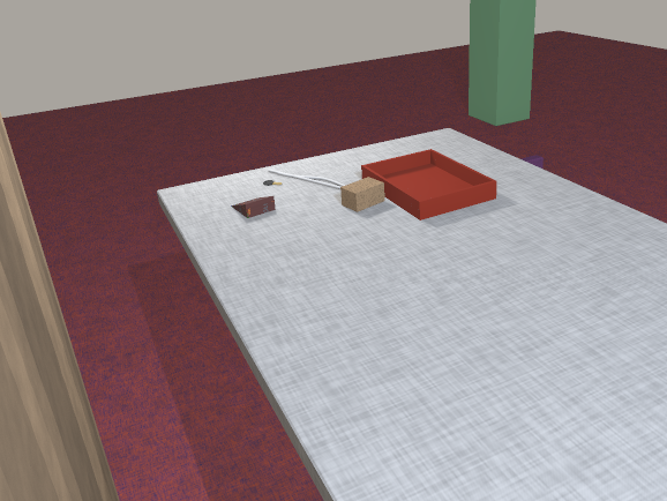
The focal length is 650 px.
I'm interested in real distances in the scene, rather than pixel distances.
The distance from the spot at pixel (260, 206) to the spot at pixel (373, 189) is 19 centimeters.
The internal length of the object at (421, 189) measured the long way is 19 centimeters.
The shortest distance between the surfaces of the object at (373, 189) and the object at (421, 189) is 1 centimeter.
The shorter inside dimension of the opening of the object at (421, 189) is 14 centimeters.
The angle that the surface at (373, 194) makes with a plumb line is 1°.
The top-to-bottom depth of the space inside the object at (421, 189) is 3 centimeters.
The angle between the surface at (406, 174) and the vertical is 88°.
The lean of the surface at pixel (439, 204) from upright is 0°.
